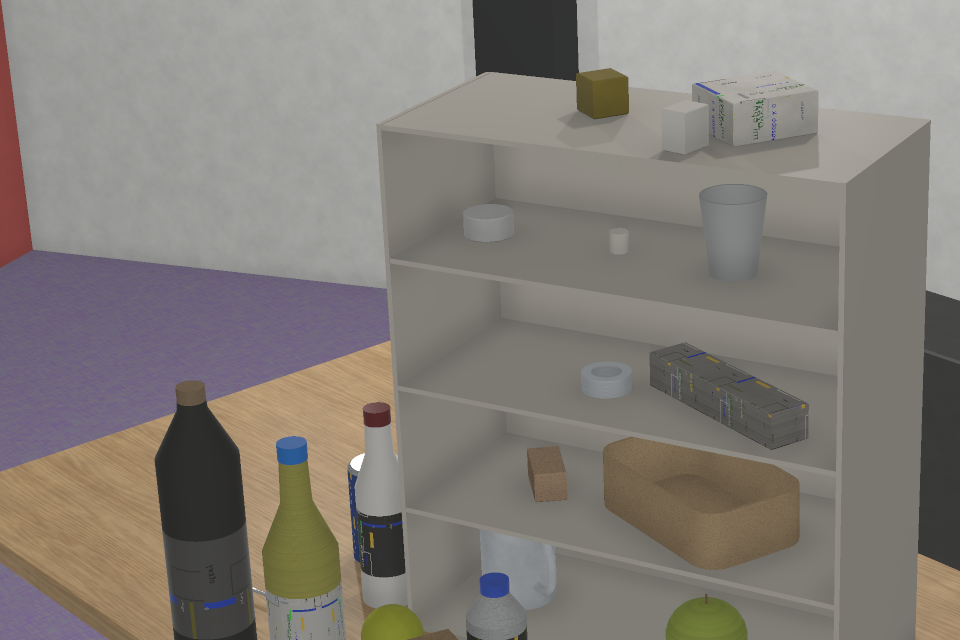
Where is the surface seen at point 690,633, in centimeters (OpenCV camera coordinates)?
(21.3, 31.7, 219.8)

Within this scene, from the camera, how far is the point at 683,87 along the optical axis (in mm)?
5166

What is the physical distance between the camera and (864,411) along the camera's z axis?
2050 mm

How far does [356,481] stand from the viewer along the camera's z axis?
238.5cm

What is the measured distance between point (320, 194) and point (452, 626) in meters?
3.410

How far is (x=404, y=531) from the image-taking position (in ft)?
7.638

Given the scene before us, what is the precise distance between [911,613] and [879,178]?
1.720 feet

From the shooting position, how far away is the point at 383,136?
7.120 feet

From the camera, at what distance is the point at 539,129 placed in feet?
6.963

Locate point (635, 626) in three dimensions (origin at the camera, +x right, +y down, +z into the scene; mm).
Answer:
(167, 330, 2339)

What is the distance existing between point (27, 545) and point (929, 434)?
6.414ft

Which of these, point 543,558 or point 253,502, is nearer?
point 543,558

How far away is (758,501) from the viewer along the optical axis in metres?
2.151

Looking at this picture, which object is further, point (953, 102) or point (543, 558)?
point (953, 102)

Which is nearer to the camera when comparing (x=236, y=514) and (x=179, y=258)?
(x=236, y=514)

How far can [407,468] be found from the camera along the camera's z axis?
2.307 m

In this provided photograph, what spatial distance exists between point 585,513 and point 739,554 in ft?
0.640
